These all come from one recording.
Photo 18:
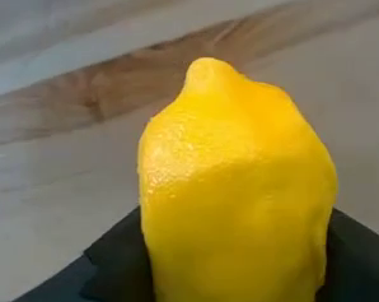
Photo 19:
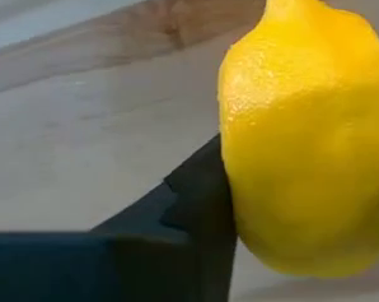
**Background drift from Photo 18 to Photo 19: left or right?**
Right

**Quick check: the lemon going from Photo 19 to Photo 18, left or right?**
Left

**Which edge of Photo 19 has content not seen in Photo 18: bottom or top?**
Bottom

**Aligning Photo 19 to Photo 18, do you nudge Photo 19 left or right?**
Left

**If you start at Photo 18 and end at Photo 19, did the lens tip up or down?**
Down

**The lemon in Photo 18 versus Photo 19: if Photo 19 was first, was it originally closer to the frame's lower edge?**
No

